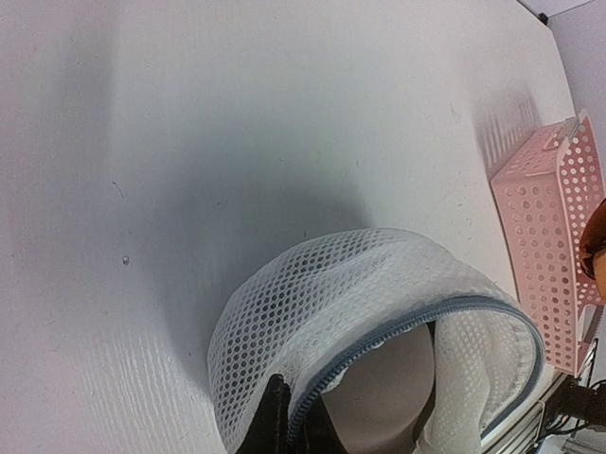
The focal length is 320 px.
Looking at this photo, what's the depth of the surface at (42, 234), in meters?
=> approximately 0.140 meters
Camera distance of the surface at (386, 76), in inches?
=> approximately 9.4 inches
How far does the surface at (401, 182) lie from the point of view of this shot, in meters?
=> approximately 0.240 meters
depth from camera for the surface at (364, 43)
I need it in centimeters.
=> approximately 23.1 centimeters
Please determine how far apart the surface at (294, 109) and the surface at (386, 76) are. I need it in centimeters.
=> approximately 9.5 centimeters
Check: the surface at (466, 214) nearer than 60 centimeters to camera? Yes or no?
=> yes
